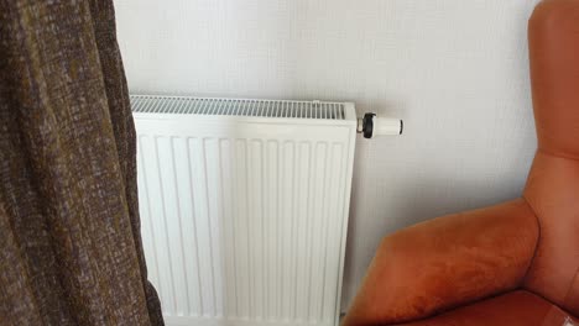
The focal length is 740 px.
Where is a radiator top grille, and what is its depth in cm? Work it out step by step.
Position in the image: (236, 108)
Endpoints: (132, 103), (343, 110)
Size in the image = sqrt((343 - 132)^2 + (110 - 103)^2) = 211 px
True size: about 42.0 cm
Distance from the camera = focal length * true size / size in the image = 740 * 42.0 / 211 = 147.3 cm
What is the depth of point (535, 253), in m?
1.397
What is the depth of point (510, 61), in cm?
146.9
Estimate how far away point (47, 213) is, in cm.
96.3
